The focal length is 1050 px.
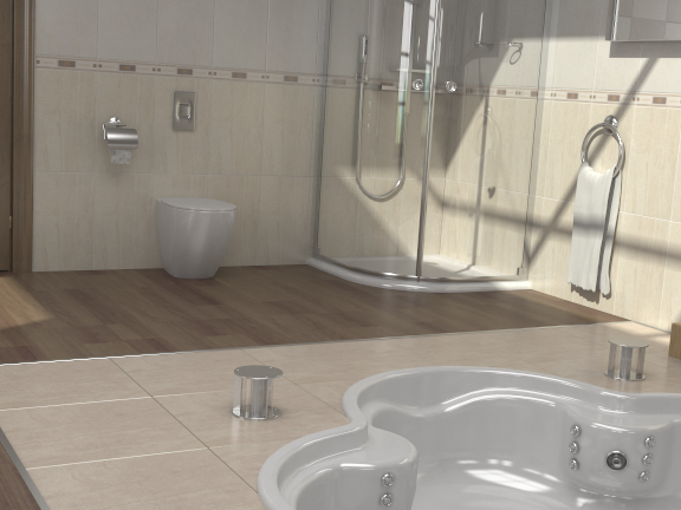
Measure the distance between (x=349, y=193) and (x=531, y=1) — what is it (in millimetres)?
1358

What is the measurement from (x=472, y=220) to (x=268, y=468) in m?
2.93

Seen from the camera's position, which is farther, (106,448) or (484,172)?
(484,172)

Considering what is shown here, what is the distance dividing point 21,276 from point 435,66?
7.48 feet

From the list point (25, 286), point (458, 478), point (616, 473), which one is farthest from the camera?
point (25, 286)

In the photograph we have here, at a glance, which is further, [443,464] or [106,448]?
[443,464]

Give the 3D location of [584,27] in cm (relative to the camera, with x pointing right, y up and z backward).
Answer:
(121, 113, -520)

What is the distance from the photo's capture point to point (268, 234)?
5844 millimetres

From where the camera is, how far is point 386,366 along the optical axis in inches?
152

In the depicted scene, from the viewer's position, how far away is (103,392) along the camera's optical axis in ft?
10.9

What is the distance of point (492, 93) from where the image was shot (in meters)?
5.33

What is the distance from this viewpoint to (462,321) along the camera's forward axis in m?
4.70

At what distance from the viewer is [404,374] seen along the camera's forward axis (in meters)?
3.71

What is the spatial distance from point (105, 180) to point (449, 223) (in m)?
1.77

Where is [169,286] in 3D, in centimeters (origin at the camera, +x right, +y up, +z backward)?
(-83, -15, -511)

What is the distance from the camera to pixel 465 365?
12.9 feet

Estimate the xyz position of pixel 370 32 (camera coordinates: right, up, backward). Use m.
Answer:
(0.15, 1.14, -5.37)

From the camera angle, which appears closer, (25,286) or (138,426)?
(138,426)

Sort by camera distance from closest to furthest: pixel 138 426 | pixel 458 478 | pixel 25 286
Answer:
pixel 138 426 < pixel 458 478 < pixel 25 286

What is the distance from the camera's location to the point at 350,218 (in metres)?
5.58

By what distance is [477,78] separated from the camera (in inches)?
208

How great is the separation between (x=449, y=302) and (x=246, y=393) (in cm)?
212

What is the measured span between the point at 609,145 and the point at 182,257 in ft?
7.10
